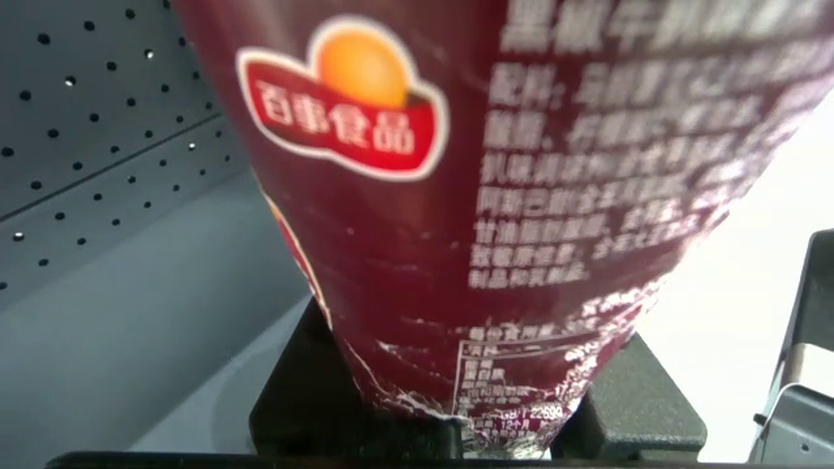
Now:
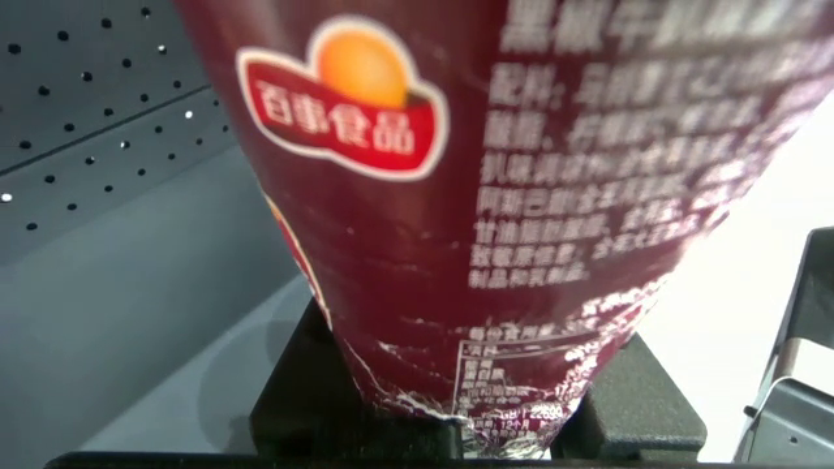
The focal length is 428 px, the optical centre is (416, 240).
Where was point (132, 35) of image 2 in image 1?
[135, 76]
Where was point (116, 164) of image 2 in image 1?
[123, 199]
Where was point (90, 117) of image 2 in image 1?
[97, 156]
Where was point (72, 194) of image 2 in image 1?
[81, 230]
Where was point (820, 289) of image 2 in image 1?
[824, 294]
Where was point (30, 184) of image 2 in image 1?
[41, 222]
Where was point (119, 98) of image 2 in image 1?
[124, 136]
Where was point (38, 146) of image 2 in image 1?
[48, 186]
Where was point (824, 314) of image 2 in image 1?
[829, 319]
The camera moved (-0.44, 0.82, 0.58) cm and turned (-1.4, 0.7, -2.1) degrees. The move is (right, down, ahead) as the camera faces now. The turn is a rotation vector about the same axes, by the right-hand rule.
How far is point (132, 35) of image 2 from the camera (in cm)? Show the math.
Same point in image 1: (135, 76)
Lens distortion: small
Corrected for the turn = (135, 76) rotated by (1.4, -0.7, 2.1) degrees = (131, 52)
Disparity in y = 52 - 35 = 17 px
Pixels from centre = 52 - 240 = -188 px
Depth = (focal length · move down - pixels from centre · move ahead) / disparity = (428 · 0.82 - (-188) · 0.58) / 17 = (350.96 - (-109.04)) / 17 = 460 / 17 = 27.1 cm
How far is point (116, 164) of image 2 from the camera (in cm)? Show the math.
Same point in image 1: (123, 199)
Lens distortion: small
Corrected for the turn = (123, 199) rotated by (1.4, -0.7, 2.1) degrees = (116, 177)
Disparity in y = 177 - 164 = 13 px
Pixels from centre = 177 - 240 = -63 px
Depth = (focal length · move down - pixels from centre · move ahead) / disparity = (428 · 0.82 - (-63) · 0.58) / 13 = (350.96 - (-36.54)) / 13 = 387.5 / 13 = 29.8 cm
